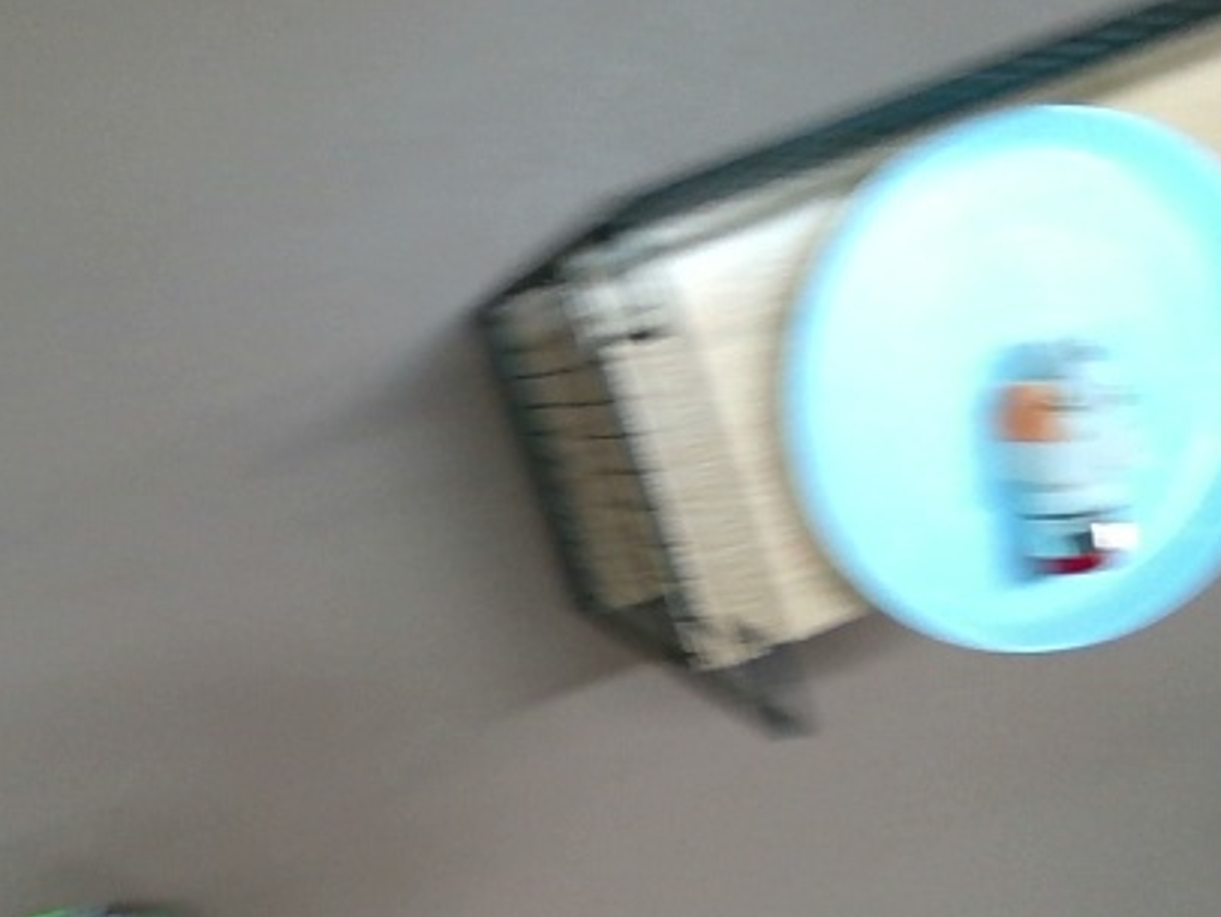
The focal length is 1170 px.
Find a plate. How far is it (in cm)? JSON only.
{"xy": [1036, 230], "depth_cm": 40.4}
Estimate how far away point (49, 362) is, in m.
0.52
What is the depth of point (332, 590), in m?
0.55
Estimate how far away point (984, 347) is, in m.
0.41
